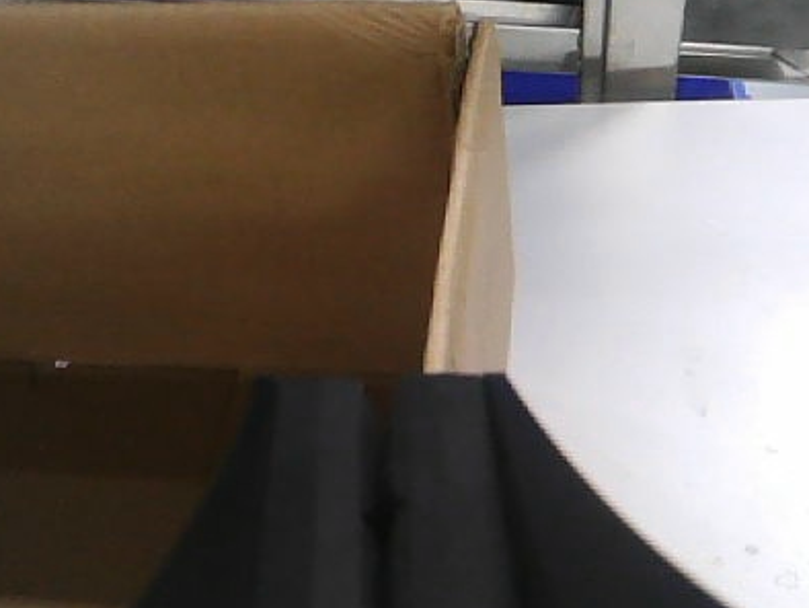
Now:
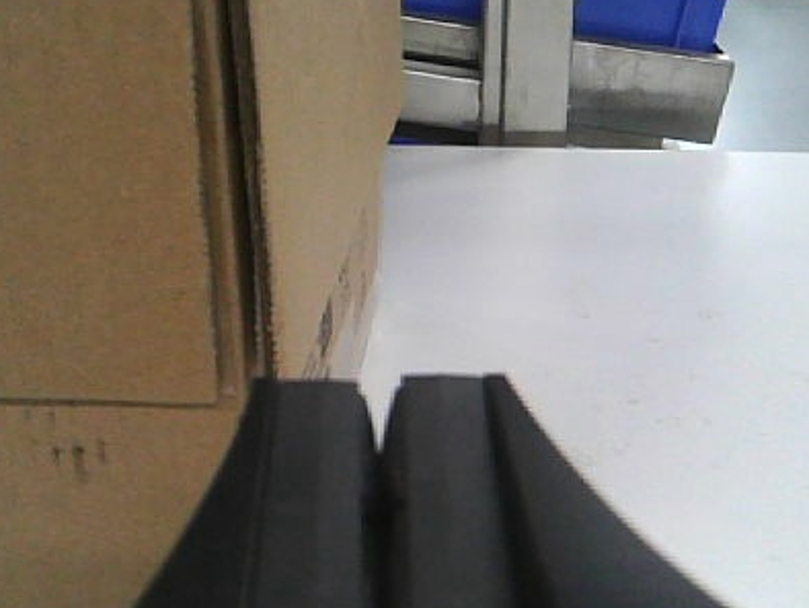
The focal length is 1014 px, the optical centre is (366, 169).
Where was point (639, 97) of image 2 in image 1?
[760, 12]
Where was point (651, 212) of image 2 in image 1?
[774, 228]
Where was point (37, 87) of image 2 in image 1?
out of view
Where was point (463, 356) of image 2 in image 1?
hidden
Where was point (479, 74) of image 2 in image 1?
[579, 14]
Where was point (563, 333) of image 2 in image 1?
[685, 451]
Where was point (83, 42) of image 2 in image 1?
out of view
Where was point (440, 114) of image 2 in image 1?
[536, 56]
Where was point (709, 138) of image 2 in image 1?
out of view
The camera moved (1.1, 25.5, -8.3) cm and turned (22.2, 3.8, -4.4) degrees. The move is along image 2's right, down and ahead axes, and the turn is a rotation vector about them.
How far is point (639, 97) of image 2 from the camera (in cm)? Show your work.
Match in image 1: (760, 12)
Lens distortion: small
Corrected for the turn = (760, 12) rotated by (-22.2, -3.8, 4.4) degrees = (687, 438)
Parallax in y = 438 - 97 = 341 px
Pixels from centre = 438 - 169 = 269 px
Depth = (focal length * move down - pixels from centre * move ahead) / parallax = (1014 * 25.5 - 269 * (-8.3)) / 341 = (25857 - (-2232.7)) / 341 = 28089.7 / 341 = 82.4 cm
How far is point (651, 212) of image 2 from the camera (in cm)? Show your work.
Match in image 1: (774, 228)
Lens distortion: small
Corrected for the turn = (774, 228) rotated by (-22.2, -3.8, 4.4) degrees = (715, 679)
Parallax in y = 679 - 212 = 467 px
Pixels from centre = 679 - 169 = 510 px
Depth = (focal length * move down - pixels from centre * move ahead) / parallax = (1014 * 25.5 - 510 * (-8.3)) / 467 = (25857 - (-4233)) / 467 = 30090 / 467 = 64.4 cm
